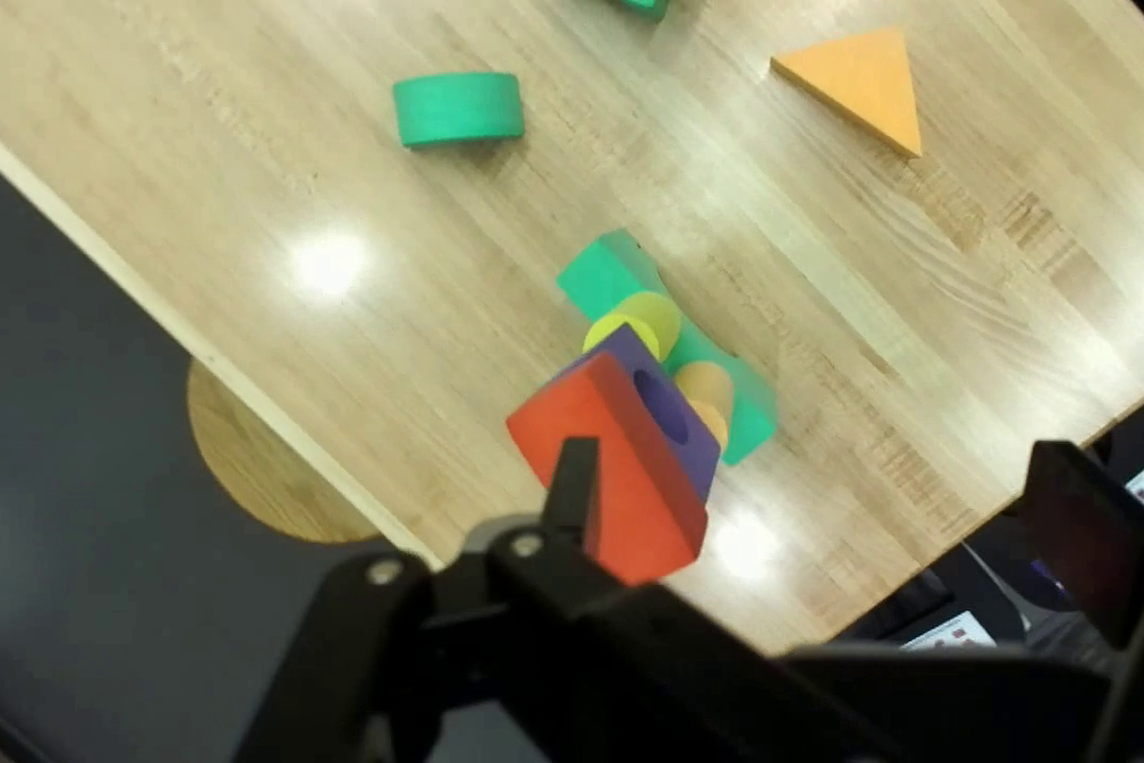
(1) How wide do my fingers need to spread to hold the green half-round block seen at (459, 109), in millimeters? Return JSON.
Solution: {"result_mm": 40}
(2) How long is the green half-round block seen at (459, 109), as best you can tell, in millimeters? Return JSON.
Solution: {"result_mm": 76}
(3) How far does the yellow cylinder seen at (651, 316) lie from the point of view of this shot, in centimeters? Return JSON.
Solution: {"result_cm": 39.1}
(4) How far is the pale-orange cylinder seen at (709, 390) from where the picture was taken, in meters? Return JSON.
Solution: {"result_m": 0.397}
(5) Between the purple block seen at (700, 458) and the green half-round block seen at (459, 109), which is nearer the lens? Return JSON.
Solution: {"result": "purple block"}
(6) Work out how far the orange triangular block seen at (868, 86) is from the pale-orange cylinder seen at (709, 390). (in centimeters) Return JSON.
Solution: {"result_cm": 19.5}
